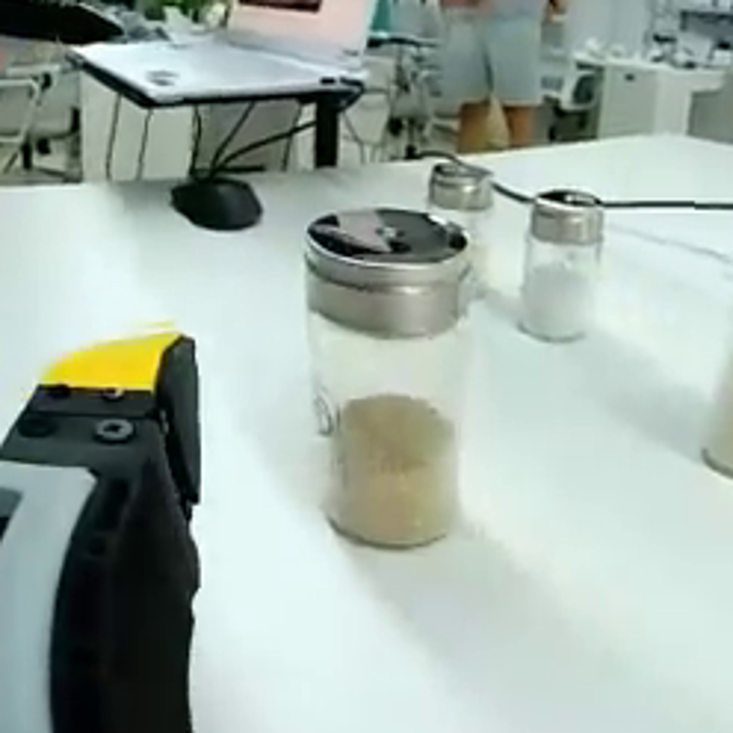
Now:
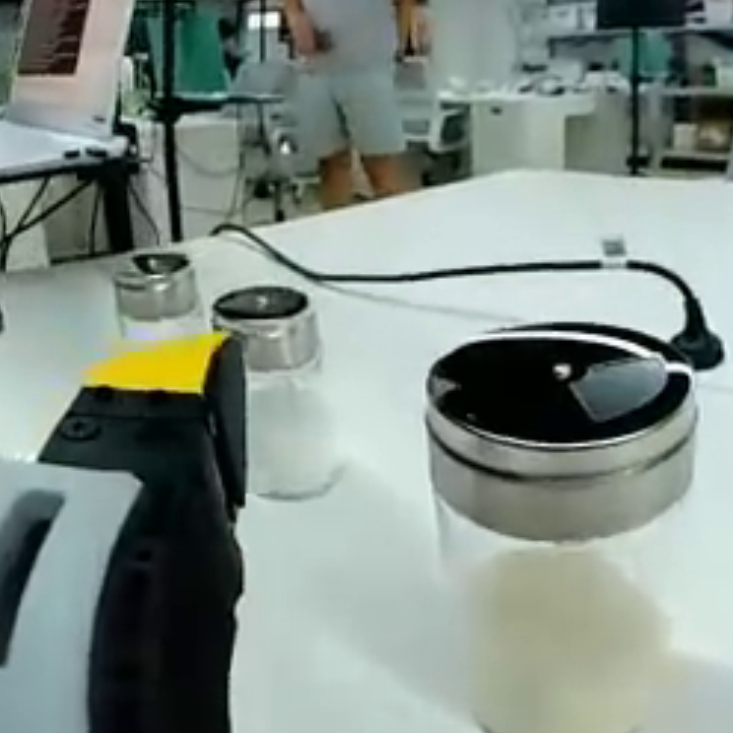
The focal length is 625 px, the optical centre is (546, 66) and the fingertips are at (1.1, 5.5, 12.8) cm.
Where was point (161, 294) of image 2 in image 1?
[468, 193]
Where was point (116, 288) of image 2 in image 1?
[431, 185]
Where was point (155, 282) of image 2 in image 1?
[465, 184]
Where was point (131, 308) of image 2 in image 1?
[441, 201]
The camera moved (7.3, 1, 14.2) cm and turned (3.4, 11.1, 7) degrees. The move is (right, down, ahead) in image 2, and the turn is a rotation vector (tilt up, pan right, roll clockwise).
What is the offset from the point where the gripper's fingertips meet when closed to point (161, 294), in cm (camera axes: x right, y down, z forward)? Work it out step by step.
Match in image 1: (468, 193)
Lens distortion: too large to triangulate
Estimated depth ≈ 24.3 cm
Right of the camera ≈ -18.4 cm
Down from the camera ≈ 10.9 cm
Offset = (right, down, depth) − fingertips = (-18.4, 10.9, 24.3) − (1.1, 5.5, 12.8) = (-19.5, 5.4, 11.5) cm
Would closing now pinch that exact spot? no
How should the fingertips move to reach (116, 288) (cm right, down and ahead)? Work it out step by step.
Match in image 1: (431, 185)
Lens distortion: too large to triangulate
Estimated depth ≈ 24.2 cm
Right of the camera ≈ -21.3 cm
Down from the camera ≈ 11.0 cm
Offset = (right, down, depth) − fingertips = (-21.3, 11.0, 24.2) − (1.1, 5.5, 12.8) = (-22.4, 5.5, 11.4) cm
Would closing now pinch that exact spot? no
